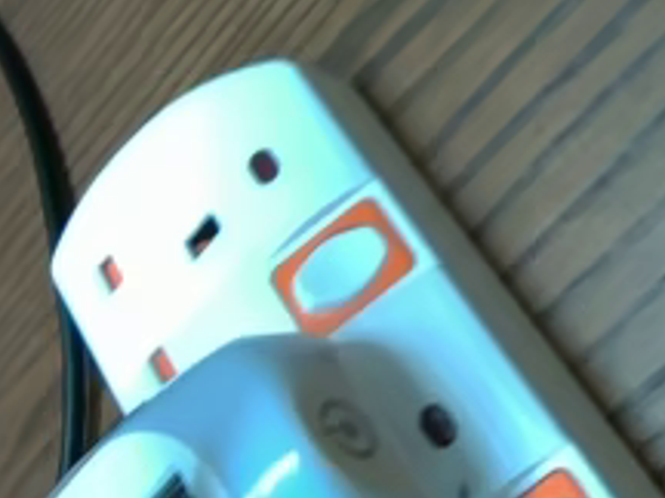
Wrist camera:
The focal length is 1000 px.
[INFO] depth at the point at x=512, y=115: 172 mm
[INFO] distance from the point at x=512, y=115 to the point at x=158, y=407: 77 mm
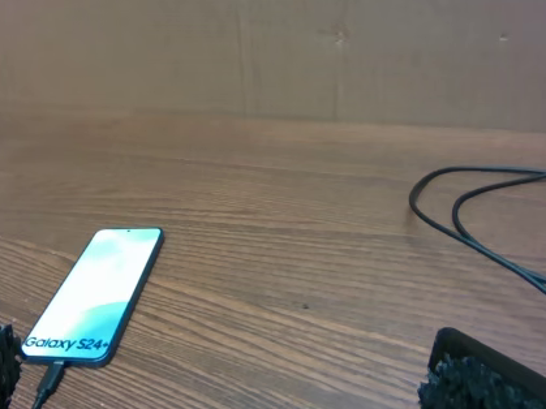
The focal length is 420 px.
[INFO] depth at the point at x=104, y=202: 490 mm
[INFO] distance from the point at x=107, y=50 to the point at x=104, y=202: 372 mm
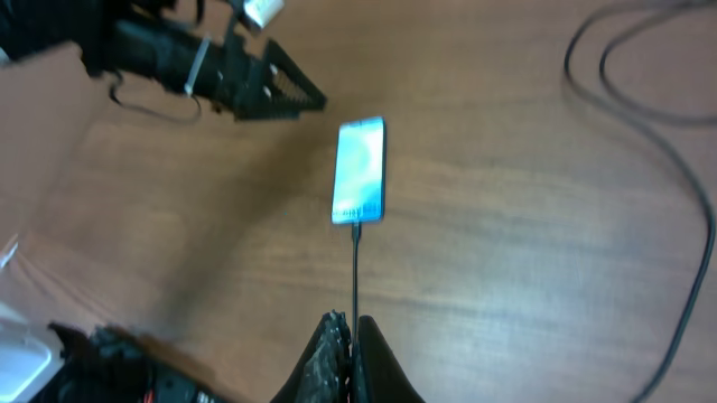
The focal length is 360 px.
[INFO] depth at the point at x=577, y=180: 408 mm
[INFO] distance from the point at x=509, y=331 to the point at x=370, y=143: 301 mm
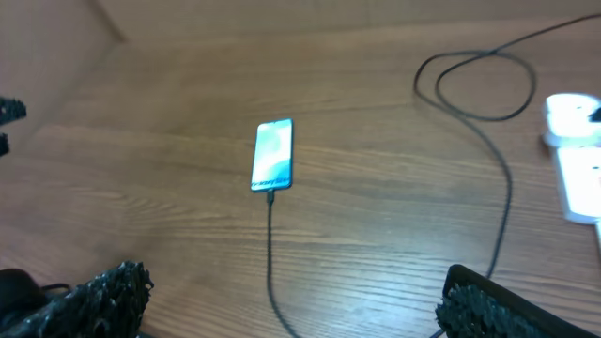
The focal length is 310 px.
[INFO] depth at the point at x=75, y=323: 64 mm
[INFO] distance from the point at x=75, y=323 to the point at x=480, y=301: 95 mm
